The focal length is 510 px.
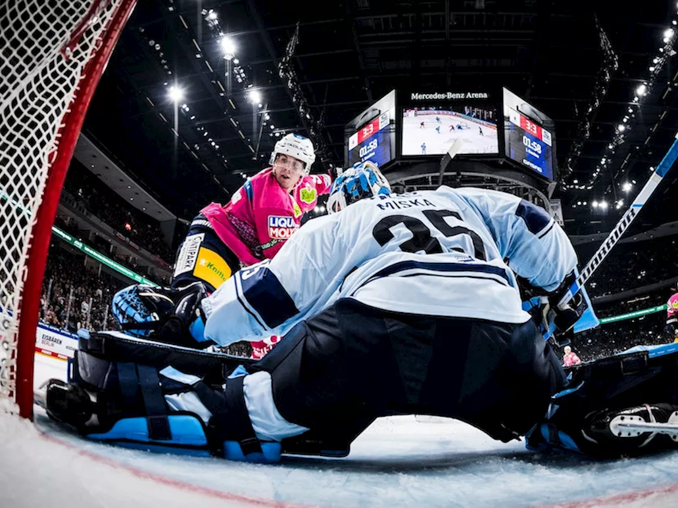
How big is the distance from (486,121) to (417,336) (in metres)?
8.72

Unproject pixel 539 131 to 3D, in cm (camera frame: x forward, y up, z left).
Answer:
(986, 237, -387)

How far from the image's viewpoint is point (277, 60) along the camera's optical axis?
43.1ft

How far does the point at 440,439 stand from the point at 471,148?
7.52 m

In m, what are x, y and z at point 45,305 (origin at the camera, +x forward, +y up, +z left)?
(8.96, -0.88, 5.05)

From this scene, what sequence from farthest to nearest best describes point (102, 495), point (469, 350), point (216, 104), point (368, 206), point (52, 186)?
1. point (216, 104)
2. point (368, 206)
3. point (469, 350)
4. point (52, 186)
5. point (102, 495)

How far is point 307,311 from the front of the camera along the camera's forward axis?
159 centimetres

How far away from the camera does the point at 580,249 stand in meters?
23.4

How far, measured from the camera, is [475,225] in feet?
5.40

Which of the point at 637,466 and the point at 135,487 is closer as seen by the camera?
the point at 135,487

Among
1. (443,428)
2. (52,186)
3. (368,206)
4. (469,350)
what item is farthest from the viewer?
(443,428)

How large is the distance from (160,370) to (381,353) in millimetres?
625

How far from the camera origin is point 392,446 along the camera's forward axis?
2009mm

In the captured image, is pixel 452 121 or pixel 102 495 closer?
pixel 102 495

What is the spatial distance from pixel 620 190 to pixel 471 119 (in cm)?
1294

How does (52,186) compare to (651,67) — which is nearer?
(52,186)

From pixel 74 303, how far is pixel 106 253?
11.6 feet

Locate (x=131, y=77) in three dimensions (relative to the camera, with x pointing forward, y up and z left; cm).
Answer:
(1408, 479, 564)

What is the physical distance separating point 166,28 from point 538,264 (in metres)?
12.5

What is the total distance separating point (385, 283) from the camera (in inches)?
52.4

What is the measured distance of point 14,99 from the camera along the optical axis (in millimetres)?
1268

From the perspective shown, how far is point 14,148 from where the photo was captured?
1.19 metres

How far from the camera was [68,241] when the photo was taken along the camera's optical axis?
44.1 feet
